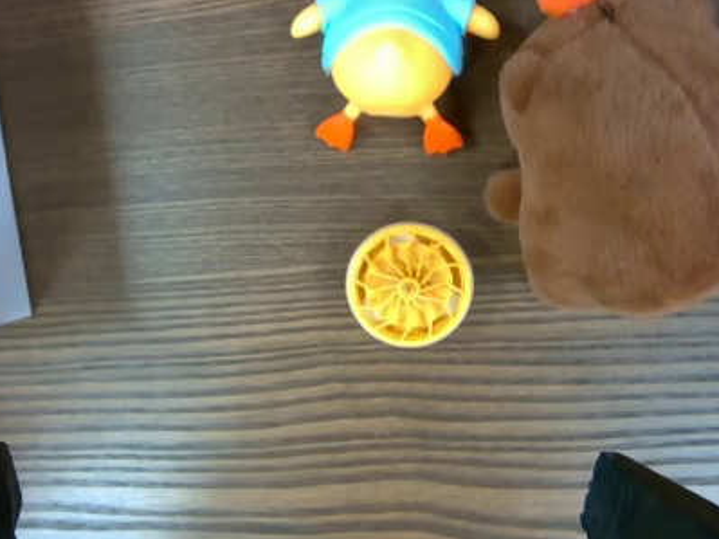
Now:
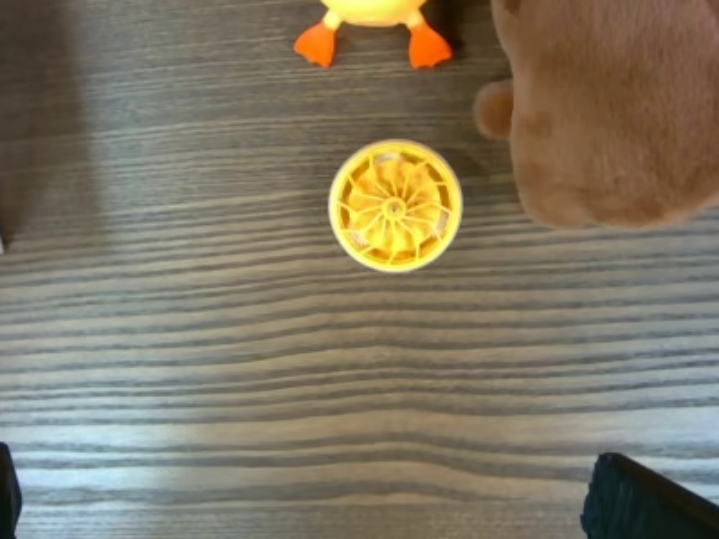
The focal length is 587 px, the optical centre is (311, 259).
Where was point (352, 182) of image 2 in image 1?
[368, 261]
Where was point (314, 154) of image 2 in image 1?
[331, 231]
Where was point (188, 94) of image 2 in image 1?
[214, 172]
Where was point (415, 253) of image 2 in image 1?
[428, 329]
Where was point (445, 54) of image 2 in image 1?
[457, 143]
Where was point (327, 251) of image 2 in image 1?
[341, 323]
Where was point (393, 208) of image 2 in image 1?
[407, 288]
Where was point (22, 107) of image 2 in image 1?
[57, 180]
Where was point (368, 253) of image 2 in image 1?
[383, 328]
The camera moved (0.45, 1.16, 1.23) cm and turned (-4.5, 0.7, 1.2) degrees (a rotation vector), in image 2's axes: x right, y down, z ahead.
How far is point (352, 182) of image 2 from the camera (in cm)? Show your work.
Same point in image 1: (368, 261)
Lens distortion: small
Without the rotation = (368, 261) rotated by (4.5, -0.7, -1.2) degrees = (360, 214)
Shift in y = 214 − 182 = 32 px
Pixels from centre = 214 − 259 = -45 px
Depth = (focal length × move down − pixels from centre × move ahead) ÷ shift = (587 × 1.16 − (-45) × 1.23) ÷ 32 = (680.92 − (-55.35)) ÷ 32 = 736.27 ÷ 32 = 23.0 cm
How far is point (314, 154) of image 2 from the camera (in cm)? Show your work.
Same point in image 1: (331, 231)
Lens distortion: small
Without the rotation = (331, 231) rotated by (4.5, -0.7, -1.2) degrees = (323, 184)
Shift in y = 184 − 154 = 30 px
Pixels from centre = 184 − 259 = -75 px
Depth = (focal length × move down − pixels from centre × move ahead) ÷ shift = (587 × 1.16 − (-75) × 1.23) ÷ 30 = (680.92 − (-92.25)) ÷ 30 = 773.17 ÷ 30 = 25.8 cm
